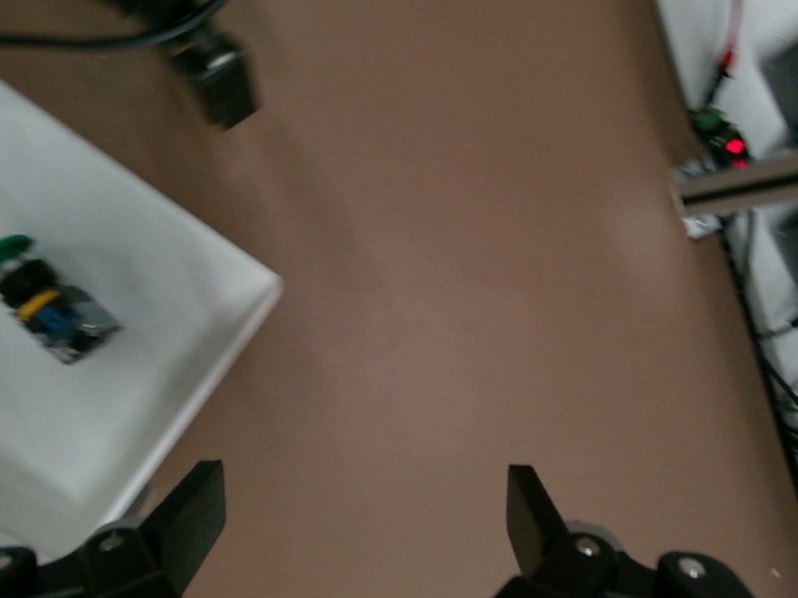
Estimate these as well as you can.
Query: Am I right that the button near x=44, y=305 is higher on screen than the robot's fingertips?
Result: Yes.
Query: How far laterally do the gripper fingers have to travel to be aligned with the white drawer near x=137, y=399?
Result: 16.6 centimeters to the left.
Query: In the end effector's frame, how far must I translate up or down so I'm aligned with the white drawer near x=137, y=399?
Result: 2.5 centimeters down.
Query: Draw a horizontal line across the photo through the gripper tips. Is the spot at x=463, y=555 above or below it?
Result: Below.
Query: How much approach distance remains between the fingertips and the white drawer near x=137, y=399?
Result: 15.9 centimeters.
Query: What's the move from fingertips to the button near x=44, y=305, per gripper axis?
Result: 18.8 centimeters to the left, 4.5 centimeters up and 11.1 centimeters forward.
